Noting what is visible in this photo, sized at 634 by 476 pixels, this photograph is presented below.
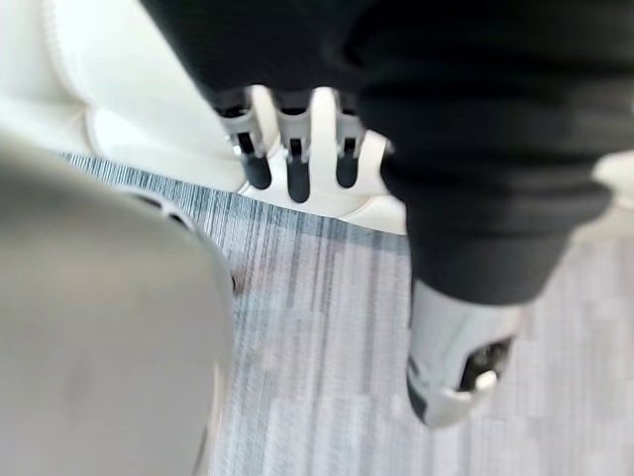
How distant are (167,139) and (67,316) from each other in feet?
0.95

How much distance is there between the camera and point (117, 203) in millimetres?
167

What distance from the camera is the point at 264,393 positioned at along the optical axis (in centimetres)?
57.5

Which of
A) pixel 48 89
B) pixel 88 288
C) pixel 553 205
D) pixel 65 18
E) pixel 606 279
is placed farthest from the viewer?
pixel 606 279

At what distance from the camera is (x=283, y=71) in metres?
0.07

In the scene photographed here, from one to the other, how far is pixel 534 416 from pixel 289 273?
2.985 feet

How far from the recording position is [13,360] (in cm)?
9.3

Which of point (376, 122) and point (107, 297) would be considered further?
point (107, 297)

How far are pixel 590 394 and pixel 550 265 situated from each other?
148.2 cm

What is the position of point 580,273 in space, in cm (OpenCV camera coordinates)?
(95.6, 10.1, 113.3)

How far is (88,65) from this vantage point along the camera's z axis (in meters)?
0.24

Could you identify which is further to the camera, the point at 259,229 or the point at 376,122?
the point at 259,229

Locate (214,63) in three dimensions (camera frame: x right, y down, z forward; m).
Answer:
(-0.028, -0.045, 0.075)

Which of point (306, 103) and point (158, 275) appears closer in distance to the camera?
point (306, 103)

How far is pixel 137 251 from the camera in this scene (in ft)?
0.54

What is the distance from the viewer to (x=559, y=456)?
96.7cm

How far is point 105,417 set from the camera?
4.53 inches

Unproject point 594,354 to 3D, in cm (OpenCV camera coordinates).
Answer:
(101.5, 40.8, 113.0)

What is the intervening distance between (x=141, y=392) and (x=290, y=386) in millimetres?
512

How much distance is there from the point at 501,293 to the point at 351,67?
5.7 cm

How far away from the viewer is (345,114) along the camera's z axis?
13.4cm

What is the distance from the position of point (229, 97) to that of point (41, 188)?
0.287 ft

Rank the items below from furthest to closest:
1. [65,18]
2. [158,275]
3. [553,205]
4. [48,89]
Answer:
1. [48,89]
2. [65,18]
3. [158,275]
4. [553,205]
